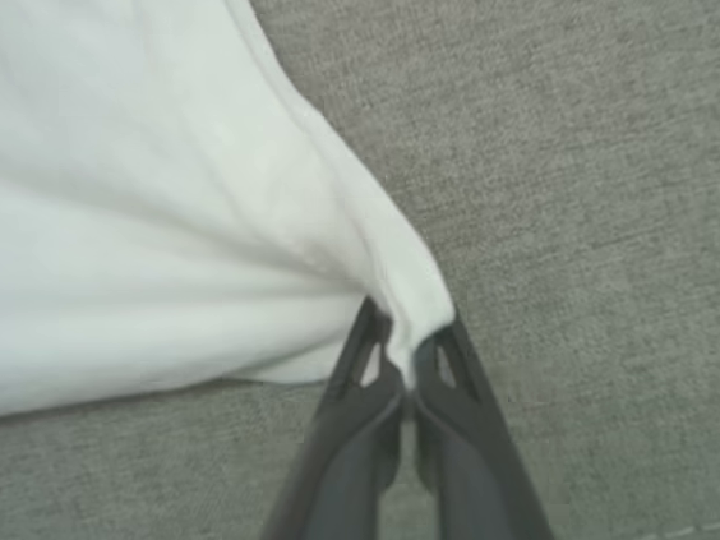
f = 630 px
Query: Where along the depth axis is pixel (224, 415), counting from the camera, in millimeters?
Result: 126 mm
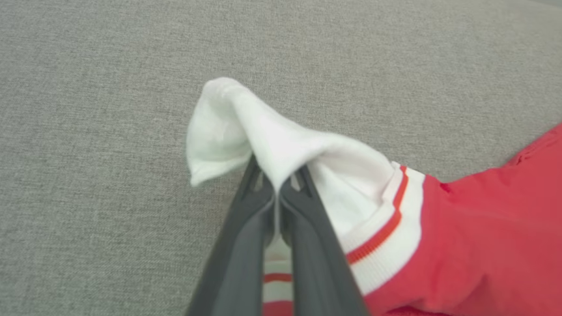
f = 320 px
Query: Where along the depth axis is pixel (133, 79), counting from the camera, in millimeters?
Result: 192 mm
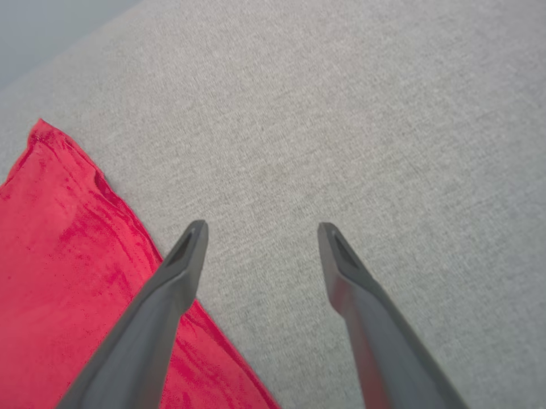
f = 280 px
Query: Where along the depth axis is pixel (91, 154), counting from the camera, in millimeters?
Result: 208 mm
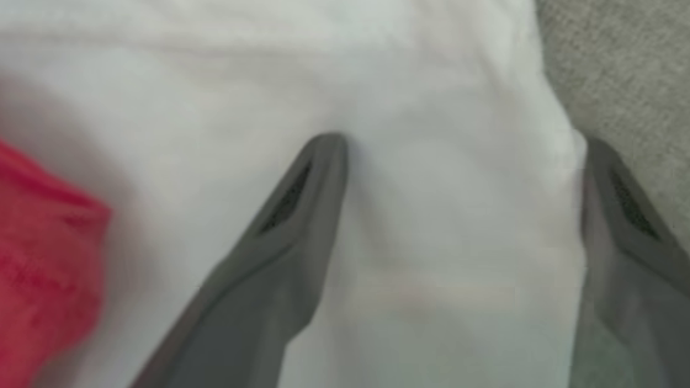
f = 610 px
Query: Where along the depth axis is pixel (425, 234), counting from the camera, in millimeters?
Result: 110 mm
